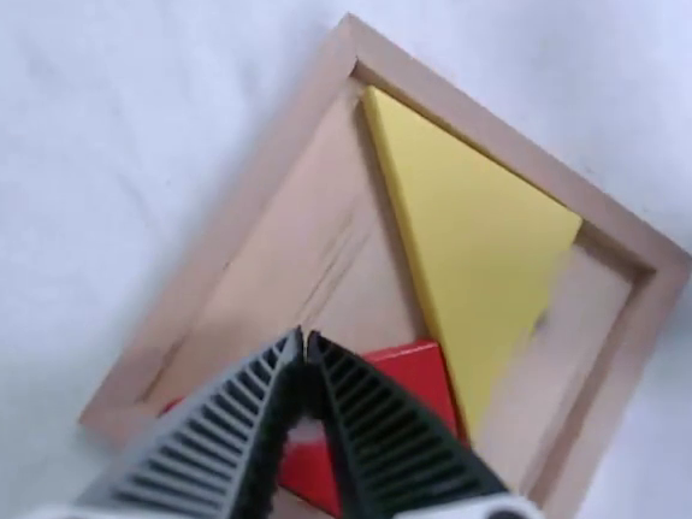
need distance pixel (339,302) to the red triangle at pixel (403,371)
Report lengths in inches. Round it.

1 in

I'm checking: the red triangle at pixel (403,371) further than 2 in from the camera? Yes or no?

yes

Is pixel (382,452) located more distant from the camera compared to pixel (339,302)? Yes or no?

no

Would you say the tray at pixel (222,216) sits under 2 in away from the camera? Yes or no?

no

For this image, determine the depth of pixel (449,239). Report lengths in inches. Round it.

6 in

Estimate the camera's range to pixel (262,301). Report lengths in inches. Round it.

6 in

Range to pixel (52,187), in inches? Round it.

5 in

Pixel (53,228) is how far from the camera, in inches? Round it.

5 in

